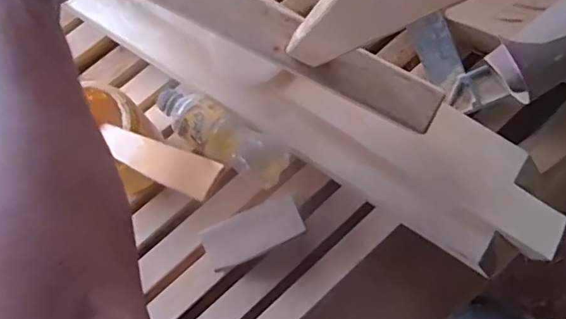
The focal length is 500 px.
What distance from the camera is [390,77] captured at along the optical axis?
48.1 cm

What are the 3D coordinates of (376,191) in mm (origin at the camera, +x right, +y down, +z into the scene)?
(110, 38, 584)

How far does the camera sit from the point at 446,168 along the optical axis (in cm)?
56.4

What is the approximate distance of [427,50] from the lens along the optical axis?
1.959 ft

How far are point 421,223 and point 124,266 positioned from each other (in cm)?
38.4

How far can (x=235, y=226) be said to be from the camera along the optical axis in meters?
0.543

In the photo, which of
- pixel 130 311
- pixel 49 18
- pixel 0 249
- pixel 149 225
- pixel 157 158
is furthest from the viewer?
pixel 149 225

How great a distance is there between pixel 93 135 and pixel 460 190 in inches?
15.86

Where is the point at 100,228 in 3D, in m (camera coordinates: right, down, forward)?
(-0.101, 0.039, 0.279)

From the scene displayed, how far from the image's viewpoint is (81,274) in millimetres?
247

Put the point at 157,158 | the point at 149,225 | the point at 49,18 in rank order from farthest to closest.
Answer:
the point at 149,225
the point at 157,158
the point at 49,18

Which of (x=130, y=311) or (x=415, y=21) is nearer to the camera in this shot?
(x=130, y=311)

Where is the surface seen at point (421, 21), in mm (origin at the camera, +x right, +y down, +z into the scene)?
(166, -166, 593)

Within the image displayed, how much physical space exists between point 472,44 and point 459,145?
5.80 inches

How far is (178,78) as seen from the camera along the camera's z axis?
61.8 centimetres

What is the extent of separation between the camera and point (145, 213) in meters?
0.624

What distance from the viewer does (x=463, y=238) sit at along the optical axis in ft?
1.822

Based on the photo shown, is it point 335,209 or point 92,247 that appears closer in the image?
point 92,247

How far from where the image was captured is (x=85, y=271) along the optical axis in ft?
0.820

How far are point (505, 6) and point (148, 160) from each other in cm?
46.6

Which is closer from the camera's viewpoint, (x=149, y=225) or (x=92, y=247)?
(x=92, y=247)

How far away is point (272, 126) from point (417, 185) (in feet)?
0.590

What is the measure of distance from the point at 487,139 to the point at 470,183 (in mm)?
54
